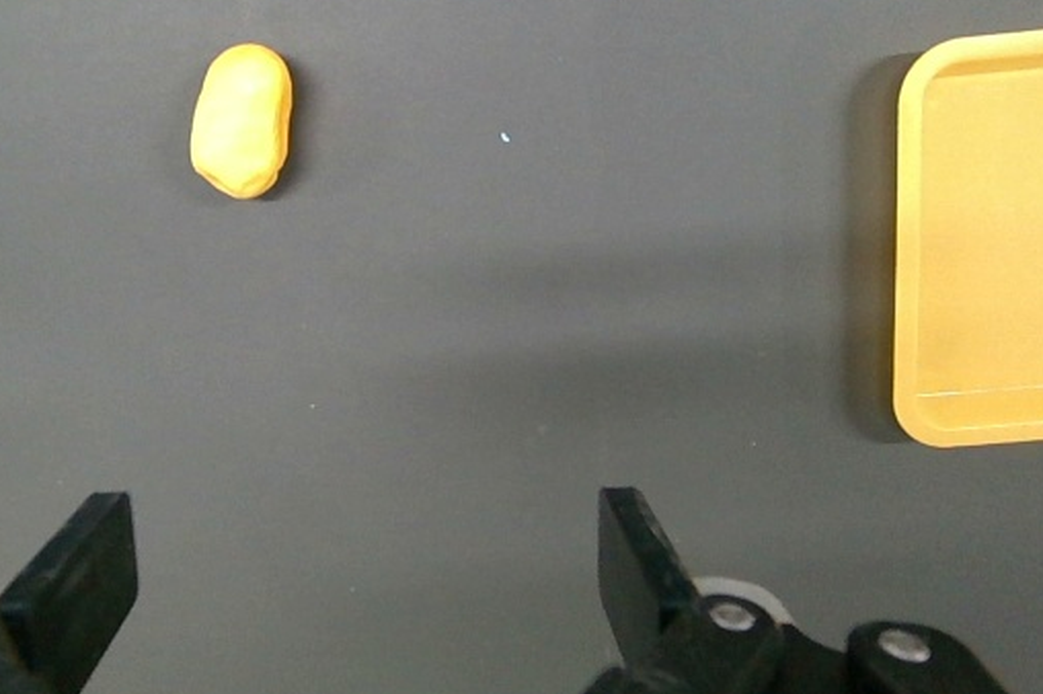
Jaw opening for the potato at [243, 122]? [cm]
5.7 cm

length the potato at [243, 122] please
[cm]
9.2 cm

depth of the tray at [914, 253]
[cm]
49.6 cm

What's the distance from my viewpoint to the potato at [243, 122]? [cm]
46.9 cm

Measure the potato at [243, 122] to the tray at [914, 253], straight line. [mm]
423 mm

